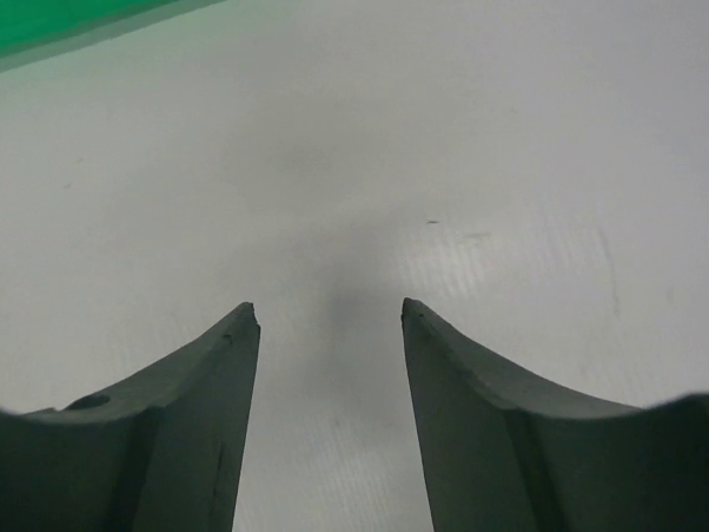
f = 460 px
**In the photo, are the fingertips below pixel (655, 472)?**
No.

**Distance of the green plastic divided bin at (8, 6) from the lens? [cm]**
It's 23.8 cm away.

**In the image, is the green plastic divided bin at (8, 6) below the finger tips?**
No.

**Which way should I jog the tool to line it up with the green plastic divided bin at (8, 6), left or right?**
It's left for the green plastic divided bin at (8, 6).

